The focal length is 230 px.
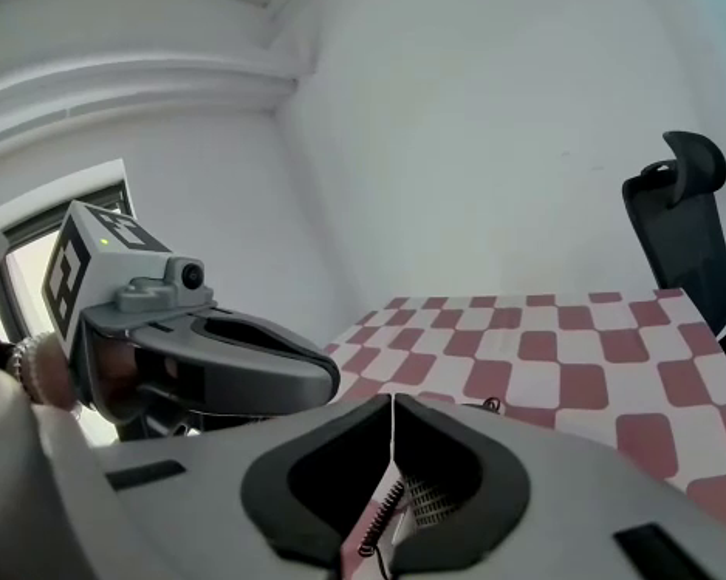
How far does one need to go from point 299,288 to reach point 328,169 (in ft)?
2.644

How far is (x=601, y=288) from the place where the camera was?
70.7cm

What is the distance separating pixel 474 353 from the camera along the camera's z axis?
38.5cm

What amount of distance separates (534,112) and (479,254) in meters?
0.668

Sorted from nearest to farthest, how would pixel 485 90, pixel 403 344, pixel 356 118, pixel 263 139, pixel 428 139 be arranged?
pixel 403 344 → pixel 485 90 → pixel 428 139 → pixel 356 118 → pixel 263 139

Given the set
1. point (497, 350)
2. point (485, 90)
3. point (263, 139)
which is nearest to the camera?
point (497, 350)

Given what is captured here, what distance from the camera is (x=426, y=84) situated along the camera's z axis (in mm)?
799

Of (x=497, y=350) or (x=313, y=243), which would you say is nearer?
(x=497, y=350)

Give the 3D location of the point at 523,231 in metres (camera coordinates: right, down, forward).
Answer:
(0.689, -0.251, 0.846)

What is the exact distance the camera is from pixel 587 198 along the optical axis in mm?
627

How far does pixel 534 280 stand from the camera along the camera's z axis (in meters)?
0.896

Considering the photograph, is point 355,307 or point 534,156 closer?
point 534,156

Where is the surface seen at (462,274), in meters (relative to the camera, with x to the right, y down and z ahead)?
(0.503, -0.077, 1.120)

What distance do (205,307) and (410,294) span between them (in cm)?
129.0

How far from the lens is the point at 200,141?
3.663 feet

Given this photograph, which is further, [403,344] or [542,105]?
[542,105]

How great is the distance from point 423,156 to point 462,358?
3.144 ft

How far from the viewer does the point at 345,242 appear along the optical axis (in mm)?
1522

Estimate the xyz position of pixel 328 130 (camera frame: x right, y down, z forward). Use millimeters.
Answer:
(-222, -937, 1217)

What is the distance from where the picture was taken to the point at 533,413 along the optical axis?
23.2 cm

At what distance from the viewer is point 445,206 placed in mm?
1023

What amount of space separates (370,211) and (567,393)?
4.081 feet

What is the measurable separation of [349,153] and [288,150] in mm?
569
